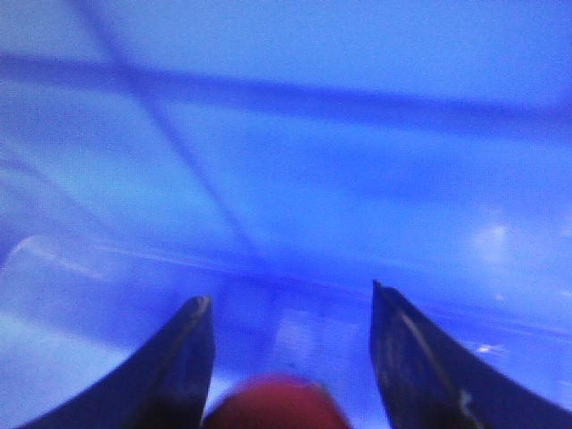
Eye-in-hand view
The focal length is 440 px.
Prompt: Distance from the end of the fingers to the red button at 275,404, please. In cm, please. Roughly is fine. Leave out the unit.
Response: 2

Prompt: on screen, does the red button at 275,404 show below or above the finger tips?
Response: below

